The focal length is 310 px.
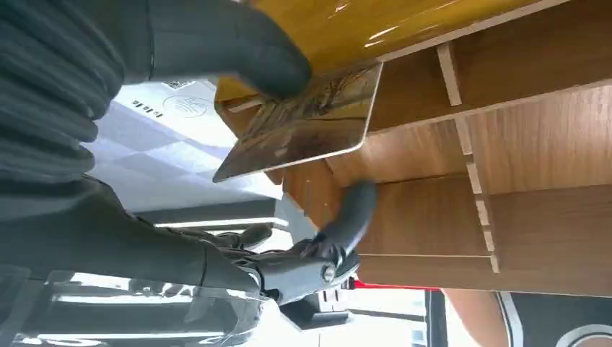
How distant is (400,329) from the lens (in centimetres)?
303.3

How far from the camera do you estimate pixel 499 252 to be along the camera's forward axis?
0.191 metres

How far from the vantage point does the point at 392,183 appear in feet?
0.724

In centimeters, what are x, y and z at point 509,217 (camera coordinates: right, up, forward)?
(12.8, -2.6, 19.5)

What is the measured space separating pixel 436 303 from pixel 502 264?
10.314ft

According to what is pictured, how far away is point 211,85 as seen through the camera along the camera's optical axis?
197mm

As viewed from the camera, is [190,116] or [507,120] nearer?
[507,120]

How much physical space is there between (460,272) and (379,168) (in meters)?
0.085

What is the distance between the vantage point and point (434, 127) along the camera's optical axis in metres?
0.177

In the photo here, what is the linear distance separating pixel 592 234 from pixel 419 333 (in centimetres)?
328.2

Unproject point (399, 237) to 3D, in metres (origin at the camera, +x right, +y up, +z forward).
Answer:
(0.061, -0.040, 0.204)

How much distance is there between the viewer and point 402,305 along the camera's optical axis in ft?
10.145

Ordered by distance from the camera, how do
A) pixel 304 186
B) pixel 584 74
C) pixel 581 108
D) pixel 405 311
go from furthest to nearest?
pixel 405 311, pixel 304 186, pixel 581 108, pixel 584 74

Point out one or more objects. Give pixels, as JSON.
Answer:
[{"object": "brown patterned card", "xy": [303, 119]}]

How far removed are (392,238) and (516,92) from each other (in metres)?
0.125

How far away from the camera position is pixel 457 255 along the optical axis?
0.594 ft

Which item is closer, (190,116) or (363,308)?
(190,116)

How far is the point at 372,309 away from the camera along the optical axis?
3186mm
